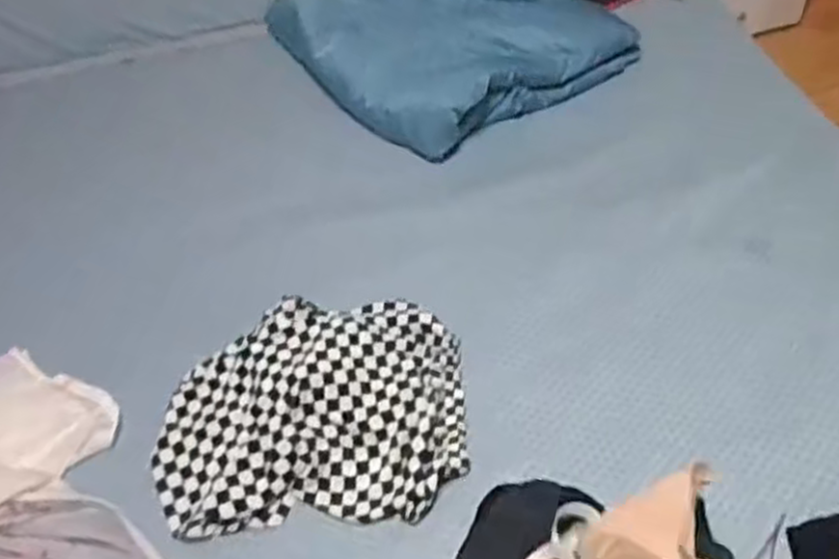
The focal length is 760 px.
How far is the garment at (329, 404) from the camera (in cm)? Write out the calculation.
Opposite edges: (151, 453), (469, 453)
Physical span ~ 40.6 cm
Span in pixels = 469 - 151 = 318 px
Depth = focal length * physical span / span in pixels = 760 * 40.6 / 318 = 97.0 cm
